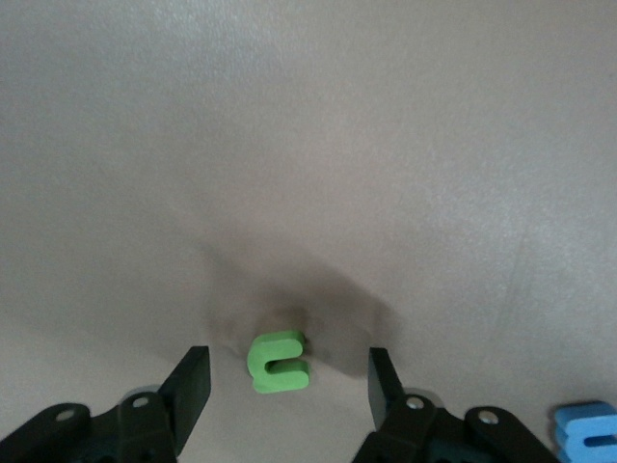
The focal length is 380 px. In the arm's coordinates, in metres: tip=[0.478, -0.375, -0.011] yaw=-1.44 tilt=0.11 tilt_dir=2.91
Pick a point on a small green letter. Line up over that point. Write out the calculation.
Small green letter: at (277, 373)
Spot straight below the gripper: (288, 377)
Gap right in the picture ≈ -0.003 m
Gap up in the picture ≈ 0.007 m
Picture right, in the arm's axes = (cos(yaw), sin(yaw)) = (cos(-1.44), sin(-1.44)) = (0.130, -0.991)
Picture up, in the arm's axes = (-sin(yaw), cos(yaw)) = (0.991, 0.130)
Move = gap right × picture right + gap up × picture up = -0.003 × (0.130, -0.991) + 0.007 × (0.991, 0.130) = (0.007, 0.004) m
Goal = tip + move = (0.478, -0.375) + (0.007, 0.004) = (0.485, -0.371) m
Length of the move = √(0.007² + 0.004²) = 0.008 m
Lined up before moving (within 0.02 m)? 0.008 < 0.02, so yes
